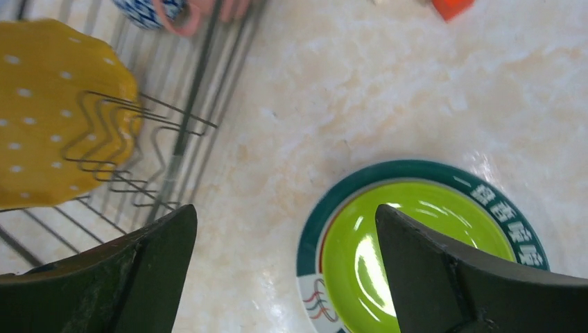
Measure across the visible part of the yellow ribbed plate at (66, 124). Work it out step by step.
Real span ≈ 18.9 cm
Edges: (70, 28), (70, 199)
Span in the image = 199 − 28 = 171 px
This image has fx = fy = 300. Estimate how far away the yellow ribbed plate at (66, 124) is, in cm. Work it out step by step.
Depth = focal length × real span / span in the image = 300 × 18.9 / 171 = 33.2 cm
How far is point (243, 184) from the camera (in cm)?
34.0
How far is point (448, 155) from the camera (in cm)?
26.3
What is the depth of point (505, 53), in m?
0.250
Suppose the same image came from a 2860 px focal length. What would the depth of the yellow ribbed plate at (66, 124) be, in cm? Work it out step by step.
Depth = focal length × real span / span in the image = 2860 × 18.9 / 171 = 316.1 cm
